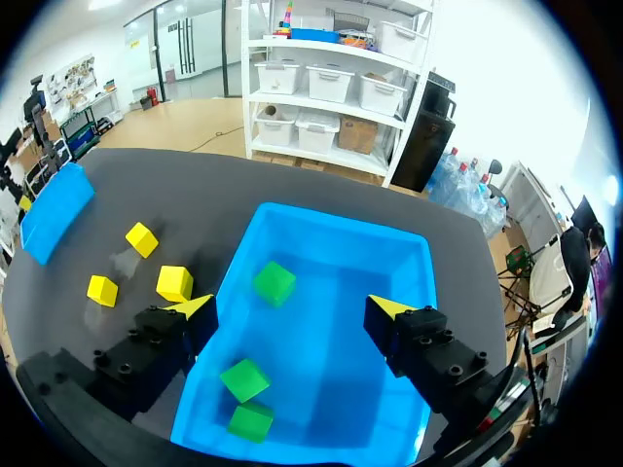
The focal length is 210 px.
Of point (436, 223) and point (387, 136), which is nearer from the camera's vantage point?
point (436, 223)

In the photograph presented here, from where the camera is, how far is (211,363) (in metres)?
0.114

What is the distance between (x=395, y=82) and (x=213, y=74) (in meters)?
2.810

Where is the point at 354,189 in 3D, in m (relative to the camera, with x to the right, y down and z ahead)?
(0.091, -0.062, 0.325)

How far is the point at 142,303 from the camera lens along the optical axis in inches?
7.07

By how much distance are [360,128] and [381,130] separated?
0.243 metres

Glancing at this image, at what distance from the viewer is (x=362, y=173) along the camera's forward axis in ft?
4.992

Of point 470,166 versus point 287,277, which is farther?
point 470,166

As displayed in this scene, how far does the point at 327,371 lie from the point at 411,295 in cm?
10.7

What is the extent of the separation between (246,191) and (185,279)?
0.165m

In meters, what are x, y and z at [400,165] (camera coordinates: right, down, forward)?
(0.752, -0.456, 1.350)

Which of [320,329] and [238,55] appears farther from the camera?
[238,55]

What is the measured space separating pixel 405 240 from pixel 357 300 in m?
0.080

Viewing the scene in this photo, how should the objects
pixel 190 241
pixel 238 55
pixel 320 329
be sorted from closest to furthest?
pixel 320 329
pixel 190 241
pixel 238 55

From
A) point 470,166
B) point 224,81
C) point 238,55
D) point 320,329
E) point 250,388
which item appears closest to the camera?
point 250,388

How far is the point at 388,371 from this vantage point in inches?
6.03

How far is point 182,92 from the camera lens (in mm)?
2633

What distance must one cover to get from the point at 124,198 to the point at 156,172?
85 mm

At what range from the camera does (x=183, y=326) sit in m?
0.065

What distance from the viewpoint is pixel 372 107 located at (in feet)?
3.516

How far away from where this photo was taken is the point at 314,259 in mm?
228

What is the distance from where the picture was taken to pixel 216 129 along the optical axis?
1.868 metres

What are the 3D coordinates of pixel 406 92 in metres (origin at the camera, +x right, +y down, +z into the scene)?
(0.728, -0.913, 1.036)
